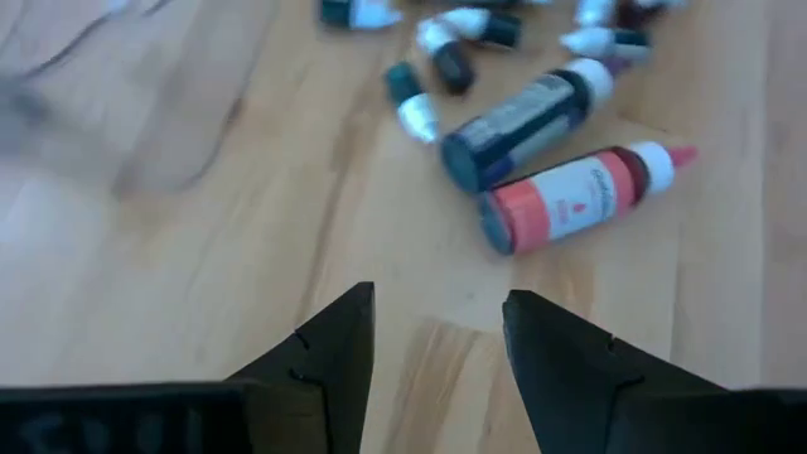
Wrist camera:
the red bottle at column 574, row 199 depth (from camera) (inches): 8
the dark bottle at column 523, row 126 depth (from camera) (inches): 8
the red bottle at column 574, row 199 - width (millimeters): 33
